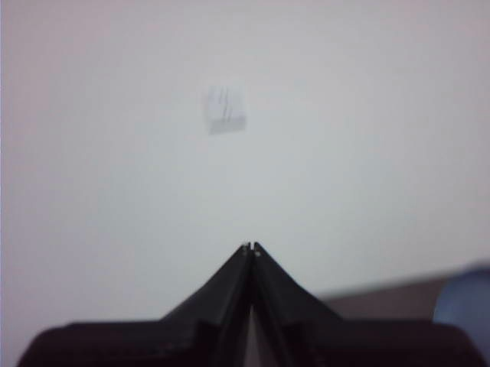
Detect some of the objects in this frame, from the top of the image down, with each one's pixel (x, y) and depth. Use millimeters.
- white wall switch: [224, 106]; 775 mm
- blue round object: [464, 302]; 714 mm

